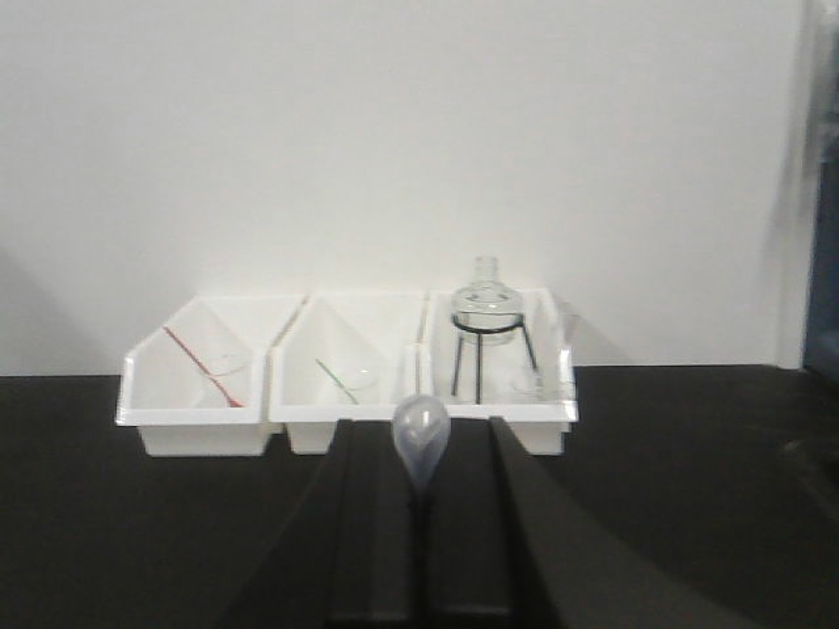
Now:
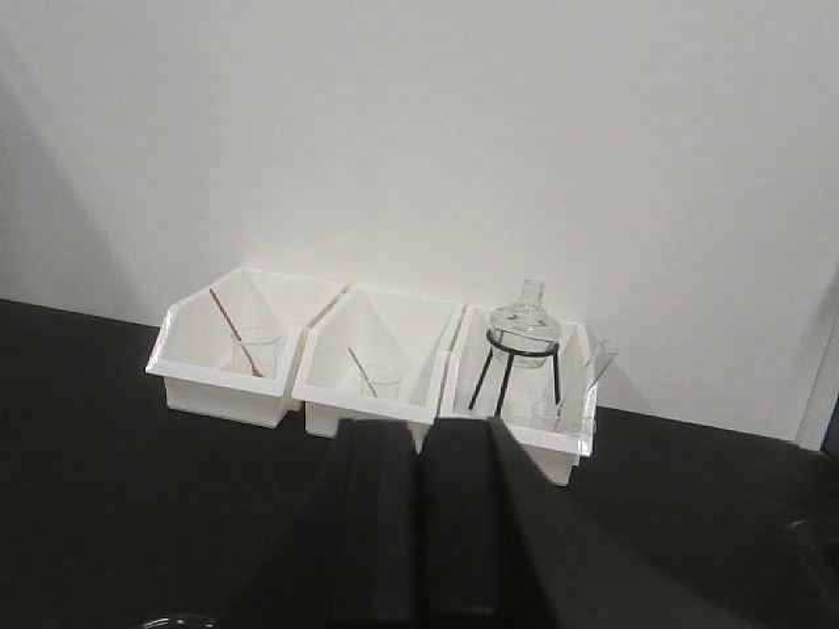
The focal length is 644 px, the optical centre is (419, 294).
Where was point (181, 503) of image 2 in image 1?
[174, 553]
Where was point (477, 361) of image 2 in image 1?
[449, 346]
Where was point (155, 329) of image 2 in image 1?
[117, 378]
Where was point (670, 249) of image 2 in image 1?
[618, 198]
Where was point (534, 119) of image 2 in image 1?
[459, 95]
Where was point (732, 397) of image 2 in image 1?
[706, 332]
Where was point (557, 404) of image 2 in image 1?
[535, 374]
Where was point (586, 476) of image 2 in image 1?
[579, 441]
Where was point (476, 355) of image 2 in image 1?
[447, 341]
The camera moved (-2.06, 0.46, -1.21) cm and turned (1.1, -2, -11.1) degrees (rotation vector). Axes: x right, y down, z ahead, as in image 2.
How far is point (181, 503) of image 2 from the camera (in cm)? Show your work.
Match in image 1: (174, 553)
Lens distortion: small
Without the rotation = (174, 553) rotated by (-1.1, 2, 11.1) degrees = (152, 514)
Disparity in x = 152 − 181 = -29 px
Pixels from centre = 152 − 419 = -267 px
Depth = (focal length × move right − pixels from centre × move ahead) ÷ disparity = (644 × (-2.06) − (-267) × (-1.21)) ÷ (-29) = (-1326.64 − 323.07) ÷ (-29) = -1649.71 ÷ (-29) = 56.9 cm
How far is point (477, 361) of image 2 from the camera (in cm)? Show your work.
Match in image 1: (449, 346)
Lens distortion: small
Without the rotation = (449, 346) rotated by (-1.1, 2, 11.1) degrees = (460, 366)
Disparity in x = 460 − 477 = -17 px
Pixels from centre = 460 − 419 = 41 px
Depth = (focal length × move right − pixels from centre × move ahead) ÷ disparity = (644 × (-2.06) − 41 × (-1.21)) ÷ (-17) = (-1326.64 − (-49.61)) ÷ (-17) = -1277.03 ÷ (-17) = 75.1 cm
